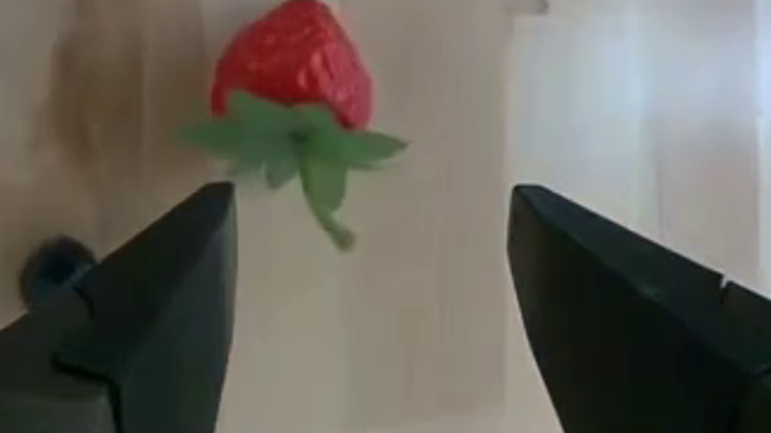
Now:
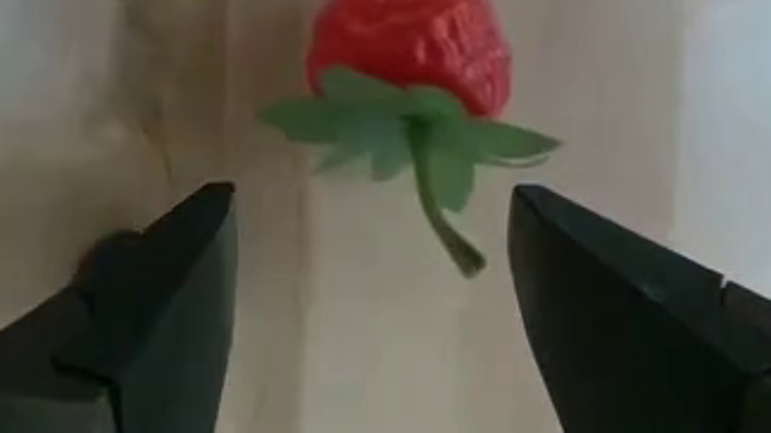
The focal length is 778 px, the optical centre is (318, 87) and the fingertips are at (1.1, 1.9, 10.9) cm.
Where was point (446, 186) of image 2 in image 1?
[324, 188]
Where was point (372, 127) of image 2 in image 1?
[265, 141]
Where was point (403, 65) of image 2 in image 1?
[290, 90]
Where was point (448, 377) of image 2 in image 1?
[337, 351]
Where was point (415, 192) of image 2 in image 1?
[302, 193]
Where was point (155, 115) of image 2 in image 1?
[83, 141]
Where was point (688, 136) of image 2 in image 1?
[513, 148]
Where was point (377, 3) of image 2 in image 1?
[267, 45]
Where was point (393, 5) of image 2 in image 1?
[280, 46]
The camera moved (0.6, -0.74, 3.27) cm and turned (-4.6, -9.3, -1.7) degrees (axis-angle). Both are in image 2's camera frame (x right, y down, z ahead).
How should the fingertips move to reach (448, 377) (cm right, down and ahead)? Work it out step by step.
In image 1: (337, 351)
Lens distortion: small
With the camera's turn undone = (337, 351) rotated by (4.6, 9.3, 1.7) degrees = (456, 289)
Shift in y = 289 - 377 = -88 px
Pixels from centre = 289 - 87 = 202 px
Depth = (focal length × move down - pixels from centre × move ahead) / shift = (778 × (-0.74) - 202 × 3.27) / (-88) = (-575.72 - 660.54) / (-88) = -1236.26 / (-88) = 14.0 cm
Right of the camera = (x - centre x) × depth / focal length = (448 - 318) × 14.0 / 778 = 2.3 cm
Down from the camera = (y - centre y) × depth / focal length = (377 - 87) × 14.0 / 778 = 5.2 cm
From the fingertips = (right, down, depth) - fingertips = (2.3, 5.2, 14.0) - (1.1, 1.9, 10.9) = (1.2, 3.3, 3.1) cm
Between the fingers? no
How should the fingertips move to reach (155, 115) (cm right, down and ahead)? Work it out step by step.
In image 1: (83, 141)
Lens distortion: small
With the camera's turn undone = (83, 141) rotated by (4.6, 9.3, 1.7) degrees = (215, 73)
Shift in x = 215 - 155 = 60 px
Pixels from centre = 215 - 318 = -103 px
Depth = (focal length × move right - pixels from centre × move ahead) / shift = (778 × 0.6 - (-103) × 3.27) / 60 = (466.8 - (-336.81)) / 60 = 803.61 / 60 = 13.4 cm
Right of the camera = (x - centre x) × depth / focal length = (155 - 318) × 13.4 / 778 = -2.8 cm
Down from the camera = (y - centre y) × depth / focal length = (115 - 87) × 13.4 / 778 = 0.5 cm
From the fingertips = (right, down, depth) - fingertips = (-2.8, 0.5, 13.4) - (1.1, 1.9, 10.9) = (-3.9, -1.4, 2.5) cm
Between the fingers? no
